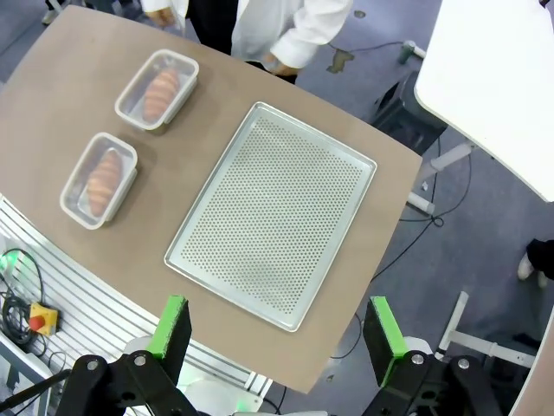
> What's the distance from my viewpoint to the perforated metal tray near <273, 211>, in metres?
Close to 0.647 m.
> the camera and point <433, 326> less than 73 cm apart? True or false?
false
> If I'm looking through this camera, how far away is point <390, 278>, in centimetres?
154.6 cm.
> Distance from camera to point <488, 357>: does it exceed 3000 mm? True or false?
false
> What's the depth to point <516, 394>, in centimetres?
Somewhere near 116.4 cm.
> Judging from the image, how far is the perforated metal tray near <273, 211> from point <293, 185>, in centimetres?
Best guess: 7.1 cm.
